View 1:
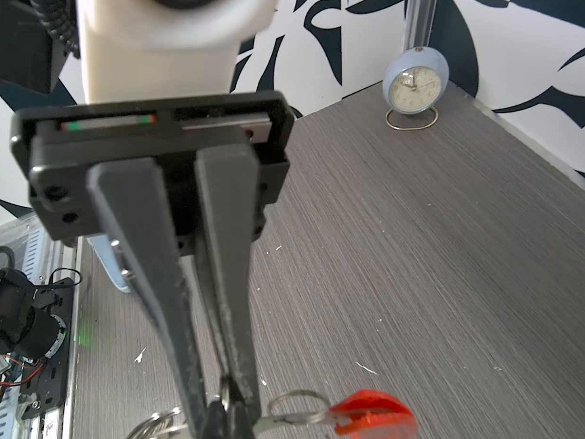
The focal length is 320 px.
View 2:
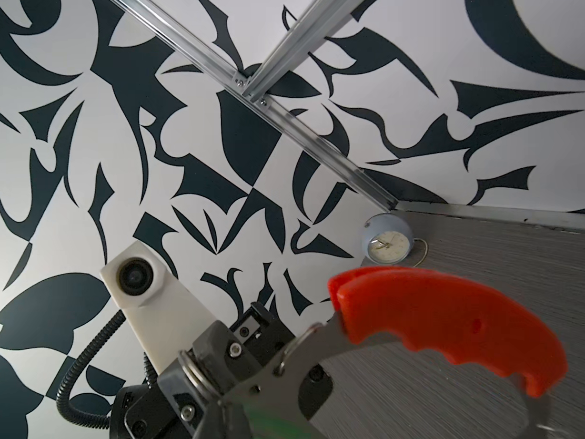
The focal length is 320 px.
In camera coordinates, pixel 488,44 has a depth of 359 mm.
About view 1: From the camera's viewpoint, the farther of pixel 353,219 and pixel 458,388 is pixel 353,219.
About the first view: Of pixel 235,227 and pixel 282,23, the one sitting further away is pixel 282,23.
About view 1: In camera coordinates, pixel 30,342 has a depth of 371 mm.
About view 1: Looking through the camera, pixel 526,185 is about 490 mm away.
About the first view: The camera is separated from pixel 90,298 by 464 mm.
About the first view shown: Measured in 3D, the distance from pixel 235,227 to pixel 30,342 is 462 mm.
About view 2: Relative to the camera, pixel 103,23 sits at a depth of 567 mm.
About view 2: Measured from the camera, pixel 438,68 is 412 mm away.
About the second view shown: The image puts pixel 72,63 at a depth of 550 mm.
